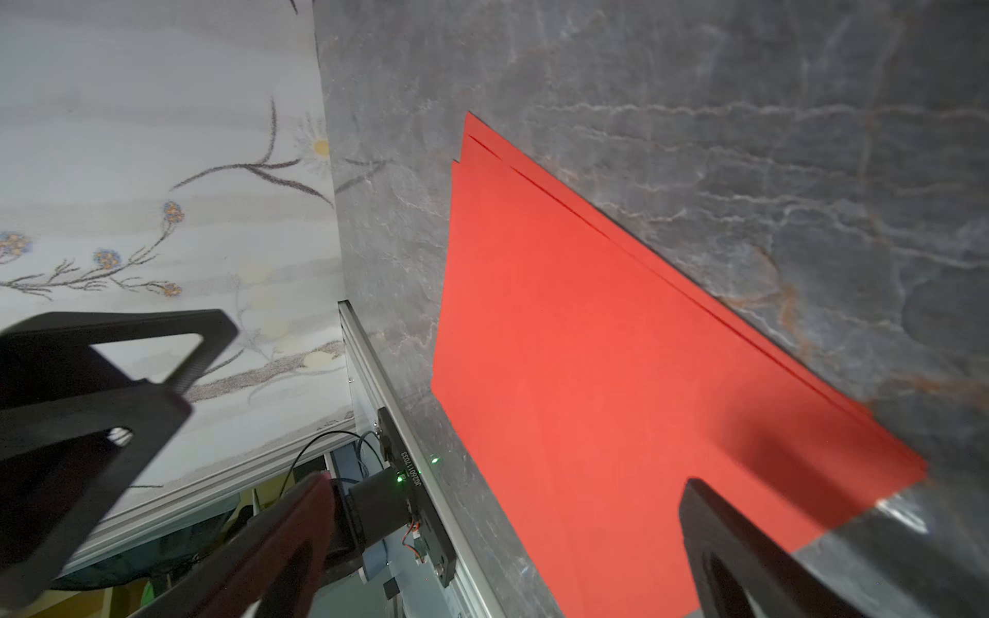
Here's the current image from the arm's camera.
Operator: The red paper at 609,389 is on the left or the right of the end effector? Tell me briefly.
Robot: Right, as far as I can tell.
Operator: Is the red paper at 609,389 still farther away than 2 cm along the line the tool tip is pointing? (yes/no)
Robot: Yes
